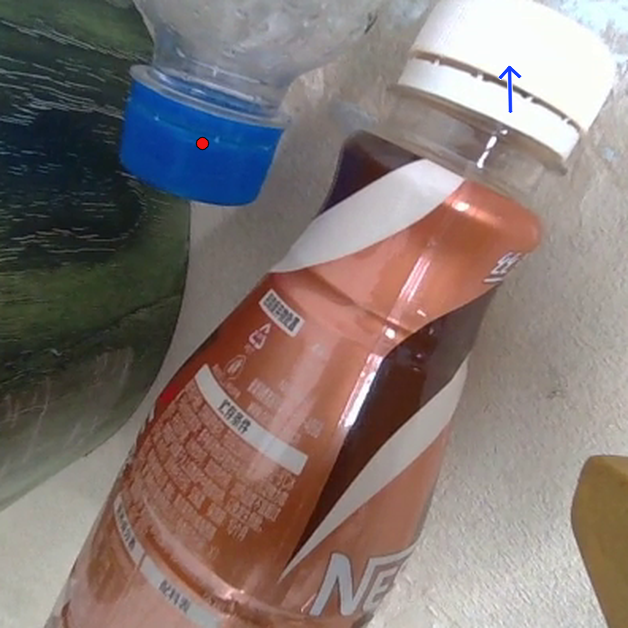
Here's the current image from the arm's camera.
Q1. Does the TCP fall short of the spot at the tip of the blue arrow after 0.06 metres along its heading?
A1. No.

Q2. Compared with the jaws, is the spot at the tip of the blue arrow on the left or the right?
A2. I'm going with right.

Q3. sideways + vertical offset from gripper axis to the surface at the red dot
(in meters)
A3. It needs 0.011 metres to the left and 0.043 metres up.

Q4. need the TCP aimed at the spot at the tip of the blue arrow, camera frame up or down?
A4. Nudge it up.

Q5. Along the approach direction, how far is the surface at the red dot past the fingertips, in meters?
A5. Estimated 0.039 metres.

